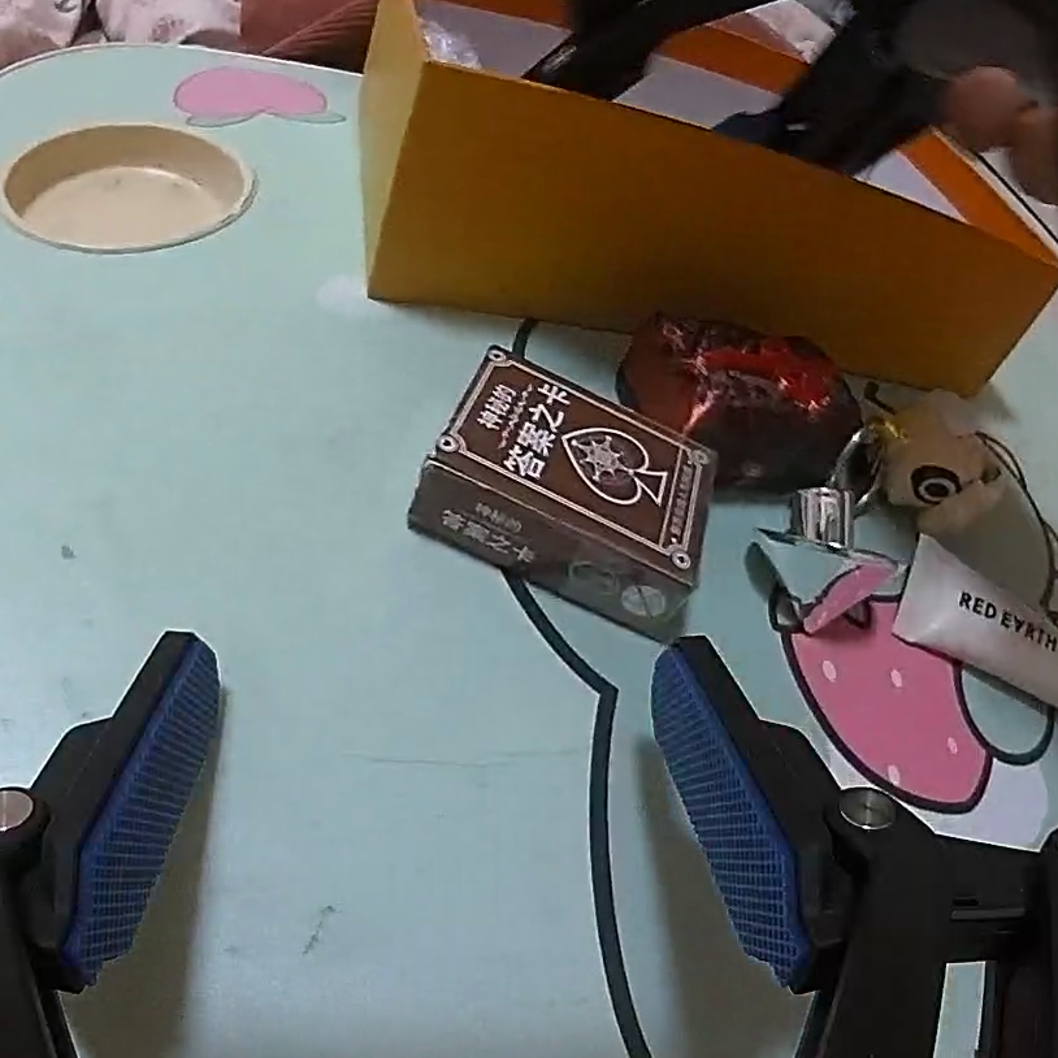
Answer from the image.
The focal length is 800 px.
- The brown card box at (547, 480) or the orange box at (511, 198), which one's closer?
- the brown card box
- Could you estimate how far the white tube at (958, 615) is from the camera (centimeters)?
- 16.2 cm
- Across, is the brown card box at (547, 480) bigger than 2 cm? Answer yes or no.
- yes
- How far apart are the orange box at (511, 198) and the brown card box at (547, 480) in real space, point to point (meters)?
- 0.077 m
